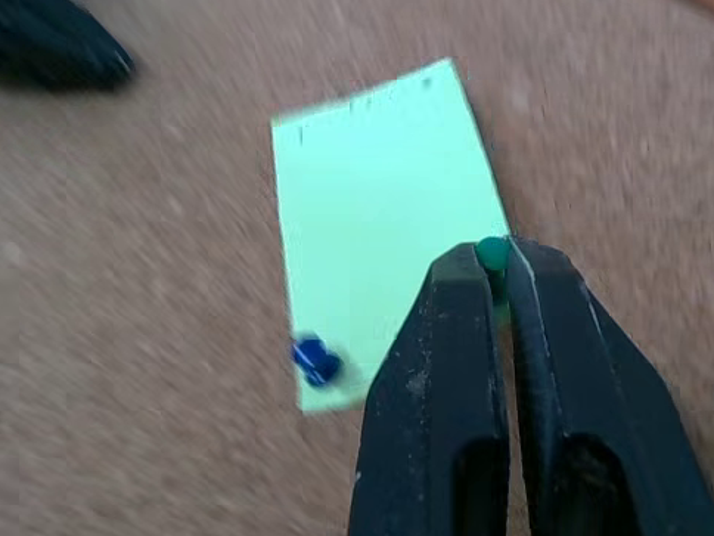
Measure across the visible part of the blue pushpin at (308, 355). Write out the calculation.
Physical size ≈ 1.2 cm
Edge pixels: (294, 341), (333, 380)
Size in pixels = √((333 − 294)² + (380 − 341)²) = 55 px
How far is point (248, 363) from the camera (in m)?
0.123
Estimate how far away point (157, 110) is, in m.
0.169
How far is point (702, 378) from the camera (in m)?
0.112
